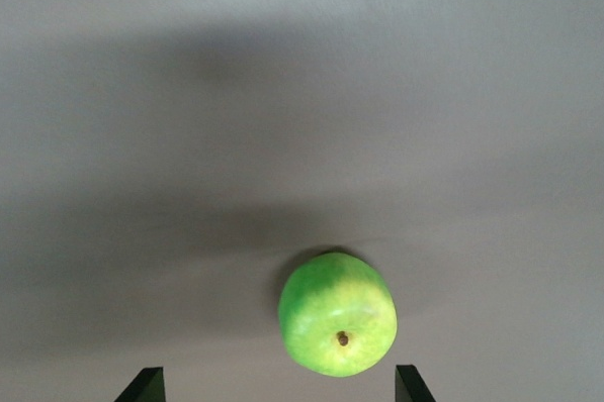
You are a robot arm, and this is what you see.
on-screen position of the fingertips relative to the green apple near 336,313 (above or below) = below
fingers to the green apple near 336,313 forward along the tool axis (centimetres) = 8.1
